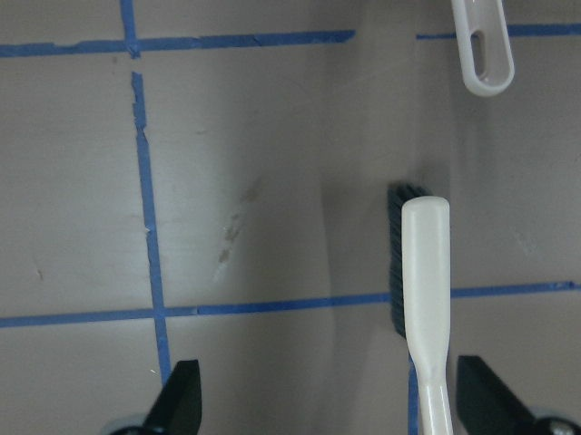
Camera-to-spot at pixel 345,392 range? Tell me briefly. Its depth is about 418 mm.
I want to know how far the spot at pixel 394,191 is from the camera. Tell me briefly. About 380 mm from the camera.
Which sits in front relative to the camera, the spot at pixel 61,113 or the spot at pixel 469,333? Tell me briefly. The spot at pixel 61,113 is closer to the camera.
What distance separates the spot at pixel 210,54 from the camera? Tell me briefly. 350 mm from the camera.
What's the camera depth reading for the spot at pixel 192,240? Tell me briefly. The camera is 380 mm from the spot at pixel 192,240.
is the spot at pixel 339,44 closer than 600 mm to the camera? Yes
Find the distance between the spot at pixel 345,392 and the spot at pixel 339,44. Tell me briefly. About 326 mm apart.
